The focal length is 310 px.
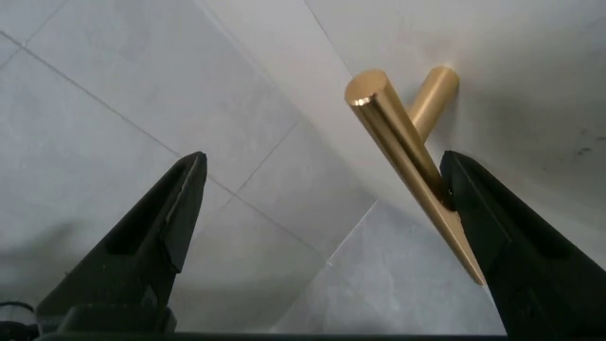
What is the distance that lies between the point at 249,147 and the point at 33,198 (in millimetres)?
344

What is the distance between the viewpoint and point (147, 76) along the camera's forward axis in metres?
0.443

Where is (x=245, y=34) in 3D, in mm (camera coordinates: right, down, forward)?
(-78, -189, 431)

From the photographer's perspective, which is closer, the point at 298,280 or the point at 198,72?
the point at 198,72

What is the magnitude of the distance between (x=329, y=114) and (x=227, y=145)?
7.97 inches

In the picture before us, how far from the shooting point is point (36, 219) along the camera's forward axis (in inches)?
18.88

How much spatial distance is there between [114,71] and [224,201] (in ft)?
0.992

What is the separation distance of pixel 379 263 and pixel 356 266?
0.215ft

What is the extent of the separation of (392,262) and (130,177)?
0.618 meters

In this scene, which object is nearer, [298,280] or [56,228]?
[56,228]

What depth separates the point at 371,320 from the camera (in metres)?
0.735

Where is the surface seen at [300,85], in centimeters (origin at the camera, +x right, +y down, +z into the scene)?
(-0.1, -12.5, 46.1)

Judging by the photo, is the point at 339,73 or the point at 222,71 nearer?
the point at 339,73

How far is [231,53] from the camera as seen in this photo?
48.4 centimetres

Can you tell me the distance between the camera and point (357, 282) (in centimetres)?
80.2

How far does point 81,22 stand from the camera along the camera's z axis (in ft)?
1.243

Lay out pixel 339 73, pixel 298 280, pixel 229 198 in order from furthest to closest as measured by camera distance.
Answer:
pixel 298 280 → pixel 229 198 → pixel 339 73

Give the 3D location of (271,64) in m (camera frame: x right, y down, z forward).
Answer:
(-0.046, -0.160, 0.473)

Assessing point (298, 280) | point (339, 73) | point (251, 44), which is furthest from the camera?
point (298, 280)

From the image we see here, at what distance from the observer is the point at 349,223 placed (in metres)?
0.834

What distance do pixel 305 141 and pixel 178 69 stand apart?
0.277m

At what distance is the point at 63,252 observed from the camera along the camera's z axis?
1.716 feet

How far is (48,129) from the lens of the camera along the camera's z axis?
1.387 ft
